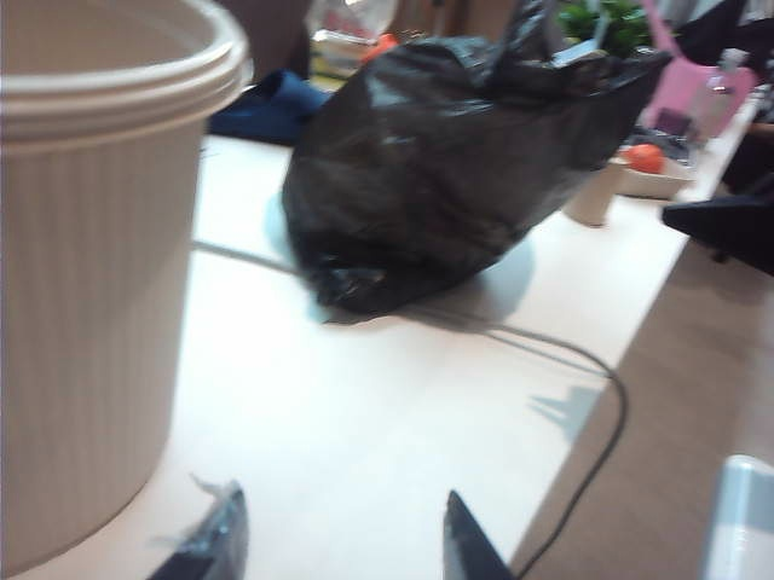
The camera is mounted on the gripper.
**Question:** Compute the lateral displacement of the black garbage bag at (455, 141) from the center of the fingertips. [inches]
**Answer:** right: 2.1 inches

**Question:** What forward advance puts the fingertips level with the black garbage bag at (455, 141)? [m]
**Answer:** around 0.393 metres

